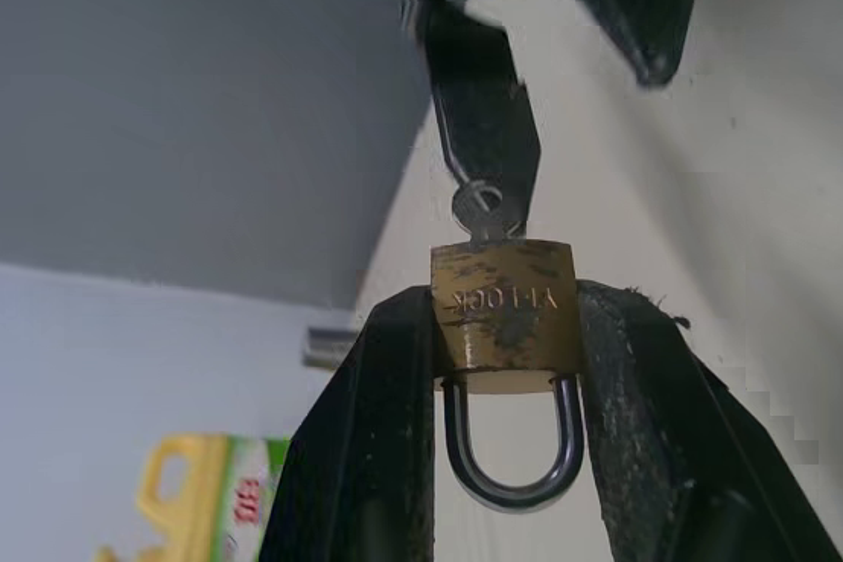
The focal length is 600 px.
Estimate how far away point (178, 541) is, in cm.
48.2
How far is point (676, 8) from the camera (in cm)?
9.1
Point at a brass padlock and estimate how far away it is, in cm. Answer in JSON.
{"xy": [505, 299], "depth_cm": 9.2}
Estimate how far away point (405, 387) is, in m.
0.070
